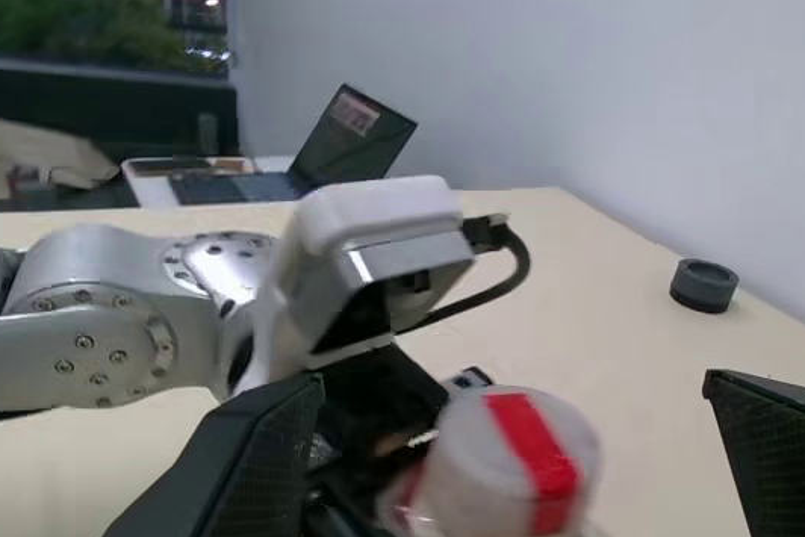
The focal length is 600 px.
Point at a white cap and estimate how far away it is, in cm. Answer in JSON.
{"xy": [509, 483], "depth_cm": 12.0}
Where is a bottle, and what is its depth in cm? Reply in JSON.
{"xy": [491, 513], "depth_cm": 12.3}
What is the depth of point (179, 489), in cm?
6.5
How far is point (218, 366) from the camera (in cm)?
22.9
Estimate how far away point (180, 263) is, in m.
0.23
